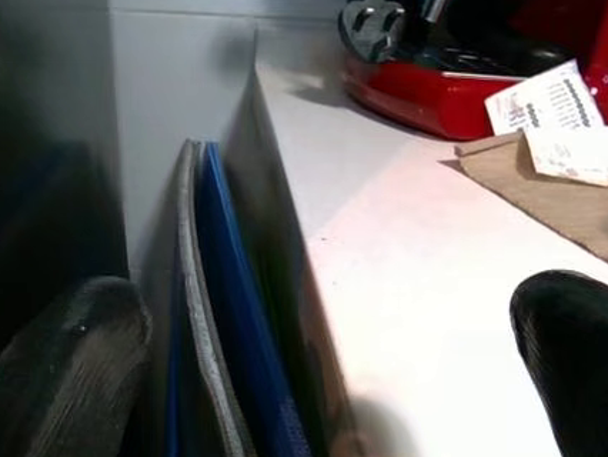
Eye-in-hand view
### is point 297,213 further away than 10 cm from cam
yes

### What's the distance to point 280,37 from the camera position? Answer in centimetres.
60.4 cm

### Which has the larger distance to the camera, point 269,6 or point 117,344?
point 269,6

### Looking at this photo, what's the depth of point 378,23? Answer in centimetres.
41.4 cm

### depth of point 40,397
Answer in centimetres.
6.3 cm

